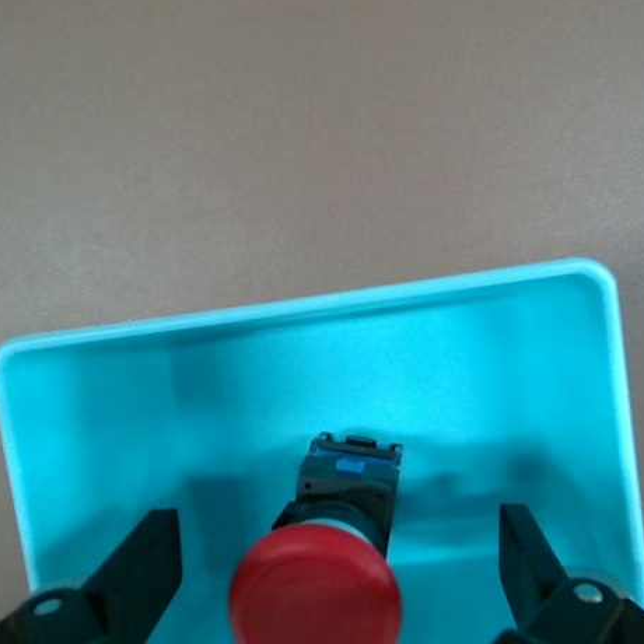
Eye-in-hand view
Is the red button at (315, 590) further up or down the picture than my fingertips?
In the picture, the red button at (315, 590) appears further down.
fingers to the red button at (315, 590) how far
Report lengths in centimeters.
Straight-line range from the fingertips to the red button at (315, 590): 4.8 cm.
